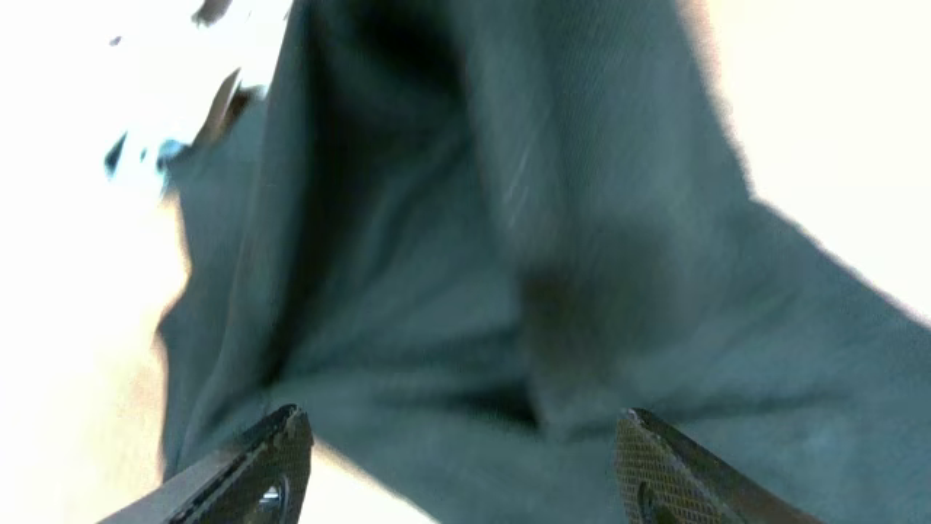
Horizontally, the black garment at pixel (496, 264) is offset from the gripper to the right.
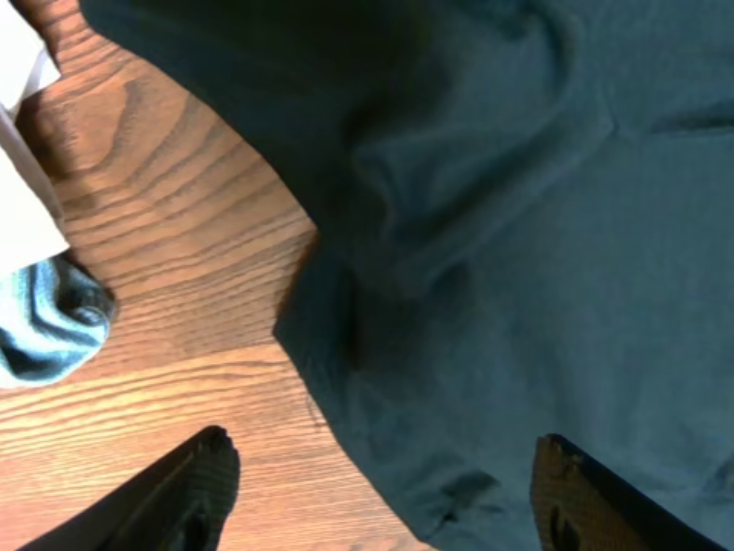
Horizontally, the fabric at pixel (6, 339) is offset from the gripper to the left.
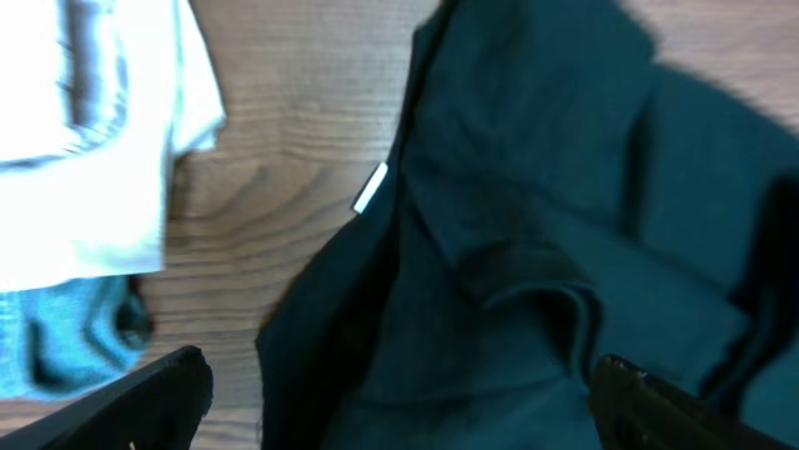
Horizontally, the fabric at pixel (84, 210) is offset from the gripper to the left.
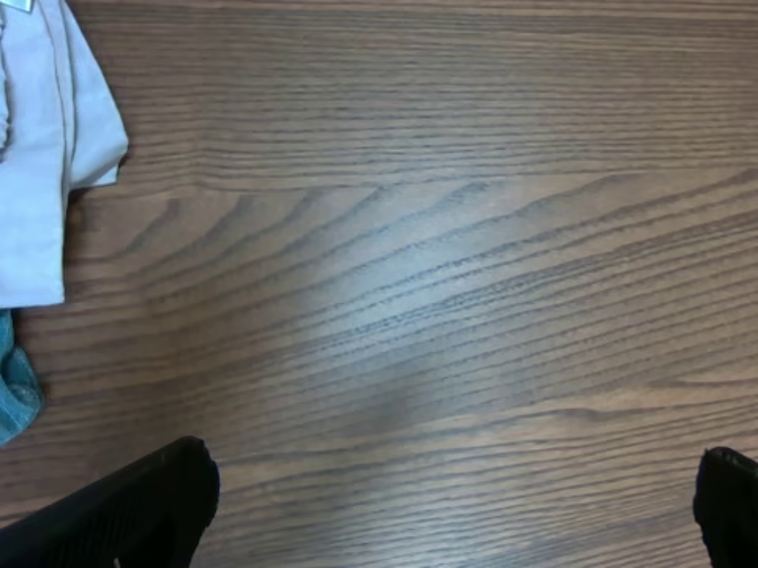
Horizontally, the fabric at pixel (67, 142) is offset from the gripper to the left.
